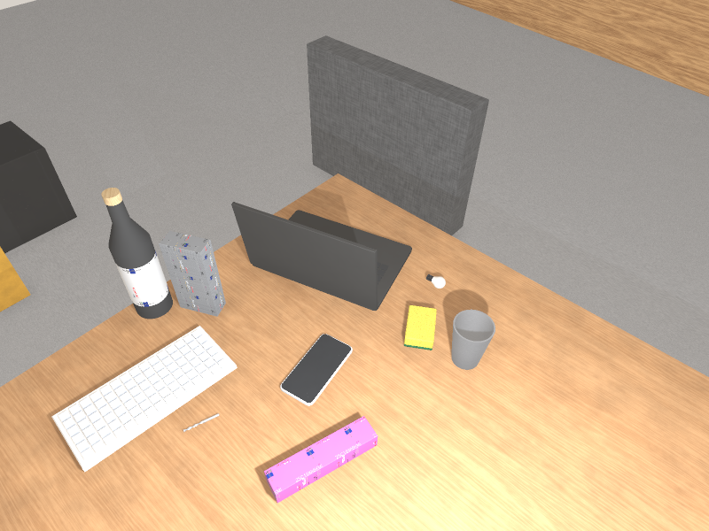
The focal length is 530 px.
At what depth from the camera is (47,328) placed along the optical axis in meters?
2.034

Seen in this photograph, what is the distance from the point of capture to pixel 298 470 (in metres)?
0.852

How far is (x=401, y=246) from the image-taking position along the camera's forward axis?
4.126 ft

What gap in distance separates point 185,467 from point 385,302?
50.9cm

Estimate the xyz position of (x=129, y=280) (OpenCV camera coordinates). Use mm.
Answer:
(-435, 30, 1028)

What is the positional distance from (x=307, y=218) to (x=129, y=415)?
0.612 m

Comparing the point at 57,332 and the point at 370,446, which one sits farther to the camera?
the point at 57,332

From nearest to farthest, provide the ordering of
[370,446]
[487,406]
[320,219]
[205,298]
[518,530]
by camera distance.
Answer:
[518,530] → [370,446] → [487,406] → [205,298] → [320,219]

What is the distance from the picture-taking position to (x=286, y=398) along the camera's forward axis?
98.3 cm

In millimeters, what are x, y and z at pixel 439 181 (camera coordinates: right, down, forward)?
(360, -356, 2258)

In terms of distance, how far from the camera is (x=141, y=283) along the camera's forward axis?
3.393 feet

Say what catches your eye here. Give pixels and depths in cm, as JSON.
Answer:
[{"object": "keyboard", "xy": [142, 396], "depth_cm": 96.2}, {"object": "bottle", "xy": [136, 260], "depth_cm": 99.4}, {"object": "sponge", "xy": [420, 327], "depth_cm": 106.6}, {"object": "cup", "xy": [471, 330], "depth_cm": 103.3}]

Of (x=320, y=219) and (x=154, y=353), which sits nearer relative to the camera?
(x=154, y=353)

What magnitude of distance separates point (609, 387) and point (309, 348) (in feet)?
1.902

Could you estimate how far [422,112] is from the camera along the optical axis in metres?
2.119

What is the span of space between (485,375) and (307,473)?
391mm

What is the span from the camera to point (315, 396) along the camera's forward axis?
977 millimetres

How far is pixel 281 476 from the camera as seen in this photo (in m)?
0.844
